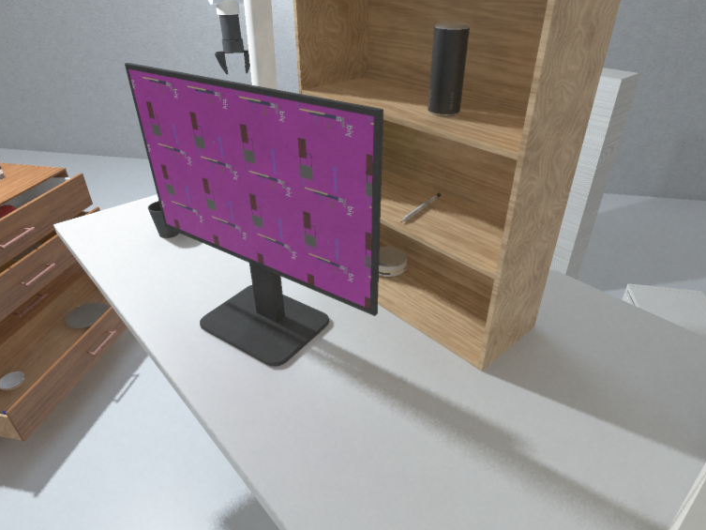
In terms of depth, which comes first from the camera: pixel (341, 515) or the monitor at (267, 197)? pixel (341, 515)
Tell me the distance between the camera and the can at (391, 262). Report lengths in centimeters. approx. 106.6 cm
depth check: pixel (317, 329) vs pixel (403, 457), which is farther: pixel (317, 329)
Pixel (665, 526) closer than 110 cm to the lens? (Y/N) Y
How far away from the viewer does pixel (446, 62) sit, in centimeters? approx. 72.8 cm
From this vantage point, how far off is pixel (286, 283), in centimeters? approx. 107.4 cm
